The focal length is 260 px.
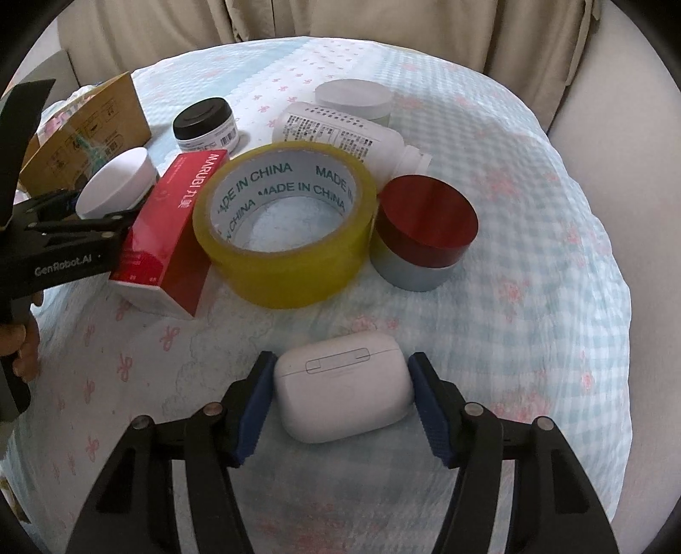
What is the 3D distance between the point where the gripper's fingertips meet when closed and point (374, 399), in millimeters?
37

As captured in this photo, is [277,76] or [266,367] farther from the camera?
[277,76]

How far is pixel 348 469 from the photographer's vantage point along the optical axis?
3.53 inches

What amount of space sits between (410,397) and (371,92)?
212 millimetres

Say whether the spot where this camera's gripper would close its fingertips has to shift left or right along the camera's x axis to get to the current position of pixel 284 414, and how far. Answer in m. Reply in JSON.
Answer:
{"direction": "left", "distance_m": 0.024}

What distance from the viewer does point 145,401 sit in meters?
0.095

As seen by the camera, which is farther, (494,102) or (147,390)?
(494,102)

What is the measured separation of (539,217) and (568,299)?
0.072m

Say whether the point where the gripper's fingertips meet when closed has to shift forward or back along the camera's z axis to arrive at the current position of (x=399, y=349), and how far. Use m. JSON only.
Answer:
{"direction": "back", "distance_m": 0.024}

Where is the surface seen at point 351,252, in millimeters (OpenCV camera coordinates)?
(4, -14, 109)

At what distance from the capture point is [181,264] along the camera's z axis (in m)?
0.108

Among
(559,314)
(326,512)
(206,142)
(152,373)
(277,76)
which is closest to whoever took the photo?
(326,512)

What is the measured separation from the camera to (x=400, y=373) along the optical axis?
0.323 ft

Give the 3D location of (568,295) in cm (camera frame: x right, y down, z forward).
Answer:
(15.4, 0.6, 13.0)

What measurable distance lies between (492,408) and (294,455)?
3.65 inches

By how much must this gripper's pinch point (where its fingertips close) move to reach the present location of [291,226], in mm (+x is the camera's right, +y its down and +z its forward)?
(-30, -71, 16)

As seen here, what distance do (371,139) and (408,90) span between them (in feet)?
0.693

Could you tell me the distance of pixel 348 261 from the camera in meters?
0.112

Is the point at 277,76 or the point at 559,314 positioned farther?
the point at 277,76

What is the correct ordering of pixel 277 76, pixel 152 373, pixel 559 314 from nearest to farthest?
pixel 152 373
pixel 559 314
pixel 277 76

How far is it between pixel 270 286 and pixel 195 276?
4.8cm

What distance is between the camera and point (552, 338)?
117mm

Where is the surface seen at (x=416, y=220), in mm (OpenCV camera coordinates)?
(32, -28, 106)

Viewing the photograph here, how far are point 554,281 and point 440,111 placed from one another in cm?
21.3

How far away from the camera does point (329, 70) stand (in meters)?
0.279

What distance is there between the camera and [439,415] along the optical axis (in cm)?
7.2

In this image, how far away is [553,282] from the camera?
5.31 inches
